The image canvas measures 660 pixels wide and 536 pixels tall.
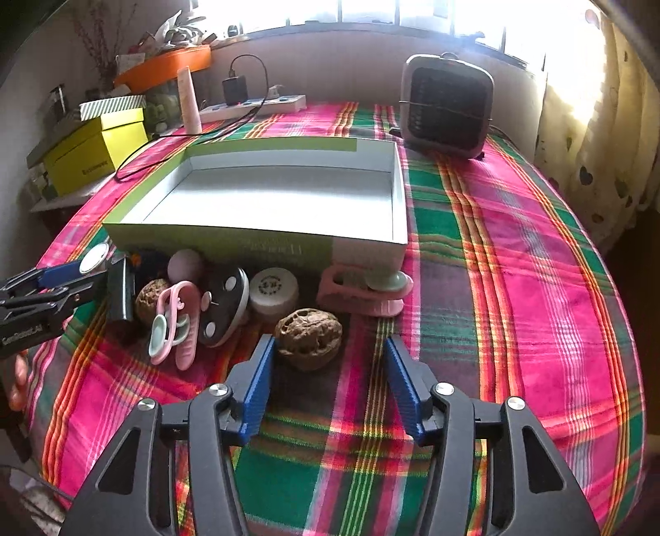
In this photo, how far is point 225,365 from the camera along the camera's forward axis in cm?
12.0

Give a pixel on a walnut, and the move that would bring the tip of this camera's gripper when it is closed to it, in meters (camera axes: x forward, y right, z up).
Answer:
(308, 337), offset (-0.024, -0.009, 0.011)

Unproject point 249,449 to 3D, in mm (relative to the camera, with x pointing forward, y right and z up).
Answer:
(93, -36, -79)

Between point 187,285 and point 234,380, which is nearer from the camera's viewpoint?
point 234,380

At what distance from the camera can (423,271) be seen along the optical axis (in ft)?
0.516

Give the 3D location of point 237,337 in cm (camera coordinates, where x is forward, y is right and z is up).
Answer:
(13.0, -5.0, -3.4)

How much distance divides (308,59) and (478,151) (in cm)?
50.2

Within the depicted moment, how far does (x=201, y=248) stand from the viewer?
0.152 metres

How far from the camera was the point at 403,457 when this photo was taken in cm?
8.9

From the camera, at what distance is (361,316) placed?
0.455 feet

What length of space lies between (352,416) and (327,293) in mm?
62

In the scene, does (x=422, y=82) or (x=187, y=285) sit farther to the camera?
(x=422, y=82)

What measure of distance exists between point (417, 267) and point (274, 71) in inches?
26.17

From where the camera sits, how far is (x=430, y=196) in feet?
0.705

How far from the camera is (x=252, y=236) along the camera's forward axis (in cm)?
13.4

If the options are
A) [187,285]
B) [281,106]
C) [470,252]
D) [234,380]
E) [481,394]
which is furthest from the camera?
[281,106]

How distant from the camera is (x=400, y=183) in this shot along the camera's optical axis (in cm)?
16.1

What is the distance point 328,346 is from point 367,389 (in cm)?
3.0
